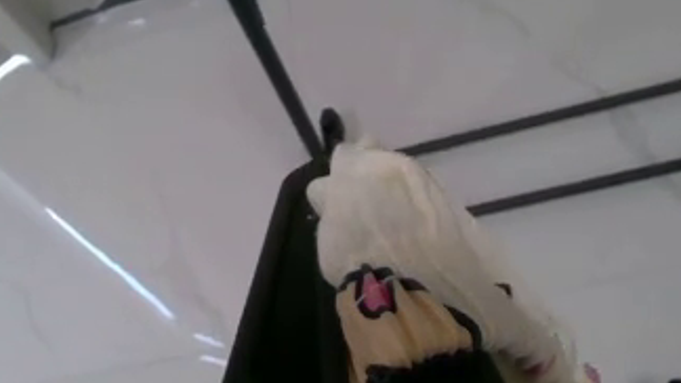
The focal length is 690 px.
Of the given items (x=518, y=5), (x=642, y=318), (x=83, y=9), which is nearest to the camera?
(x=642, y=318)

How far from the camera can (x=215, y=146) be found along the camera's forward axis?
1.344m

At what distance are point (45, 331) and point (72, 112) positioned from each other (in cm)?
51.9

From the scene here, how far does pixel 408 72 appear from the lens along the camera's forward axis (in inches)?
51.86

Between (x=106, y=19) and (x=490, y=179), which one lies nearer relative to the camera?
(x=490, y=179)

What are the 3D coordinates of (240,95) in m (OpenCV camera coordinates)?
(-0.208, -0.197, 1.395)

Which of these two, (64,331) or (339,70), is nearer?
(64,331)

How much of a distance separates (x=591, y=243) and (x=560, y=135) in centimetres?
20.1

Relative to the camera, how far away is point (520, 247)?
1.085 meters

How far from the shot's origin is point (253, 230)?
1211 millimetres

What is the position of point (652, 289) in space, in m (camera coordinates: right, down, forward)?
(0.444, 0.141, 1.011)

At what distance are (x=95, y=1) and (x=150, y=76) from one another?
0.924 feet

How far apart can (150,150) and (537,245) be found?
2.540ft

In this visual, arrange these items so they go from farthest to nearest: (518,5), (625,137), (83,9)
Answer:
(83,9)
(518,5)
(625,137)

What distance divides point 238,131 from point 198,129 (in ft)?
0.299

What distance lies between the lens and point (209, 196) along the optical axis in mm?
1286

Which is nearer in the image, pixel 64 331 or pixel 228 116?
pixel 64 331

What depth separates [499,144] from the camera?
3.904 ft

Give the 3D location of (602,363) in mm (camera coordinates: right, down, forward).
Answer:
(359, 238, 971)

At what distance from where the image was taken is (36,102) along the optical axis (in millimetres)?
1527

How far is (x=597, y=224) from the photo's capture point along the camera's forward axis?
107.8cm

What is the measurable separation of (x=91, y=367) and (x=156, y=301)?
159 millimetres

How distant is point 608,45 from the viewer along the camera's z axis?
1.239 meters
